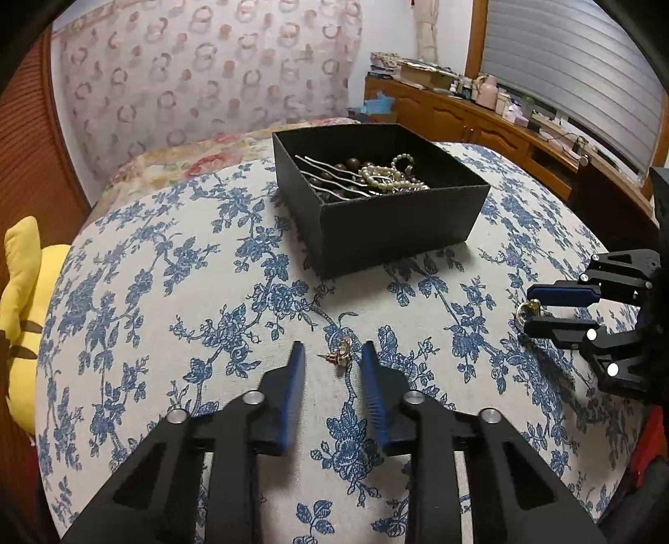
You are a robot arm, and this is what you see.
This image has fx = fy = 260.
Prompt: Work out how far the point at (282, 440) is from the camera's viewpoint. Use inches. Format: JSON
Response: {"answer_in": 2.5}

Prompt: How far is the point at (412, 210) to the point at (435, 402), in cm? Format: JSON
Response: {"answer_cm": 10.6}

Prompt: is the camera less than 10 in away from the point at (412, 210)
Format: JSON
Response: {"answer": true}

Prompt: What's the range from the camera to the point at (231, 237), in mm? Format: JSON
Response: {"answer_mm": 187}

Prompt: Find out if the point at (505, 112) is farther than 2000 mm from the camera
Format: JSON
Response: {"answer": false}

